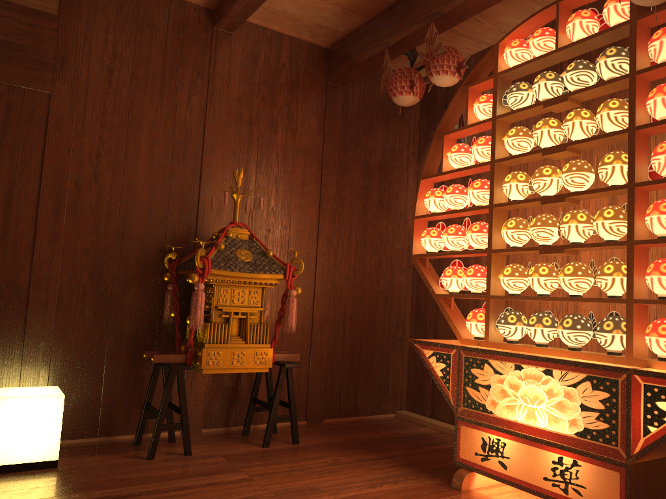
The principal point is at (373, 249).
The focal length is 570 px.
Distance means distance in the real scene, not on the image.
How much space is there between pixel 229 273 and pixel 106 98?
1216mm

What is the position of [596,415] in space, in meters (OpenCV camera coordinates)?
(0.81, 0.60, 2.08)

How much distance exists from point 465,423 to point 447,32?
241 cm

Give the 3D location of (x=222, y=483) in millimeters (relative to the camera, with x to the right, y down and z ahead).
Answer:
(-640, 997, 2445)

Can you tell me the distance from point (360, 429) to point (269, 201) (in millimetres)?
1551

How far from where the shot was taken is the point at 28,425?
248cm

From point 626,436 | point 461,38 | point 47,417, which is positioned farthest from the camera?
point 461,38

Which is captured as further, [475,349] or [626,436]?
[475,349]

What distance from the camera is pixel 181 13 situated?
3385 millimetres

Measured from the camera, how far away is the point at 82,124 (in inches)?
120

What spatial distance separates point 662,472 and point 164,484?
1947 mm

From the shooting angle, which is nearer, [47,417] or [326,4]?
[47,417]

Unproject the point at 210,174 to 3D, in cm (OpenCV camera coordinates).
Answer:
(-97, -45, 343)

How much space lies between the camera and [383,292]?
4.11m

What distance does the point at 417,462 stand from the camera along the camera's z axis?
9.64 ft

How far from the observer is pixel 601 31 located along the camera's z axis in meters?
2.37

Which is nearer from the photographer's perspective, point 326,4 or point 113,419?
point 113,419

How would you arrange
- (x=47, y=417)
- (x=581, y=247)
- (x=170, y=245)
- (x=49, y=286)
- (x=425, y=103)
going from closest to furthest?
(x=581, y=247) < (x=47, y=417) < (x=49, y=286) < (x=170, y=245) < (x=425, y=103)

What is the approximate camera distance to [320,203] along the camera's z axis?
3.84m

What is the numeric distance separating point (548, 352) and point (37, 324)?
8.12 ft

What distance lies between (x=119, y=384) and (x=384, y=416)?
179 centimetres

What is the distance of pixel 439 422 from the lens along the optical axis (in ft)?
12.4

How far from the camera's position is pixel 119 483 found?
7.79 feet
